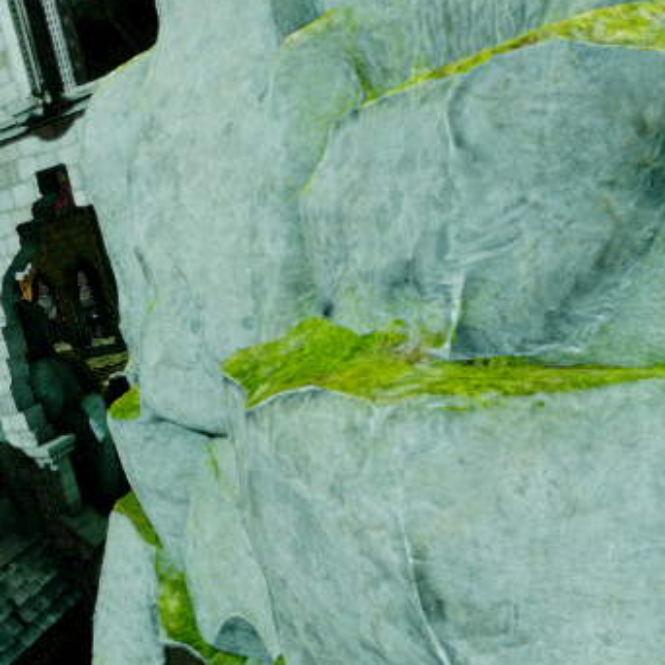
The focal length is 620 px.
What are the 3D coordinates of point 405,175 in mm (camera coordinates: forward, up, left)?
(2781, 646, -277)

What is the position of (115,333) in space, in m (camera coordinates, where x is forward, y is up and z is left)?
(30.67, -0.09, 11.25)

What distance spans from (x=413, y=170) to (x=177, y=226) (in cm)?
228

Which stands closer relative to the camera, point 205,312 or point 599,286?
point 599,286

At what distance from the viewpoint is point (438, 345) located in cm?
261

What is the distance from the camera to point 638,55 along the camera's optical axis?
7.81ft

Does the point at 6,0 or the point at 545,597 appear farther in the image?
the point at 6,0

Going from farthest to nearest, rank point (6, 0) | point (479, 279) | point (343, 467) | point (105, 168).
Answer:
point (6, 0)
point (105, 168)
point (479, 279)
point (343, 467)

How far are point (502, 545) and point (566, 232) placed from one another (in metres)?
1.21

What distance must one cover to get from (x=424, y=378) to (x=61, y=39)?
10932 mm

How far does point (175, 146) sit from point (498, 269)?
274 centimetres

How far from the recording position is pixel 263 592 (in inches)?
160

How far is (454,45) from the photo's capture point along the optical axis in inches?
146

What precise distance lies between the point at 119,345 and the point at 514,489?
97.7 ft

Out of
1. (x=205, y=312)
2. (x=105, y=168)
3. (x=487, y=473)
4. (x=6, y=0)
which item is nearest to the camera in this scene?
(x=487, y=473)

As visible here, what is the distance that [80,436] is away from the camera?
46.4 ft

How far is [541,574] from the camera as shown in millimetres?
2163

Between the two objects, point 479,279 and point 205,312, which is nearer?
point 479,279

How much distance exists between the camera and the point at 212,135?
13.8ft

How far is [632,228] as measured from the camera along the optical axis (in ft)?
8.63

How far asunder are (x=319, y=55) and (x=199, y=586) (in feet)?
13.2

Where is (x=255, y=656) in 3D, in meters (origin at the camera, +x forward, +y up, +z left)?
(4.81, -2.62, 0.63)

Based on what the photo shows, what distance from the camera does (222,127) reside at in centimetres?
415
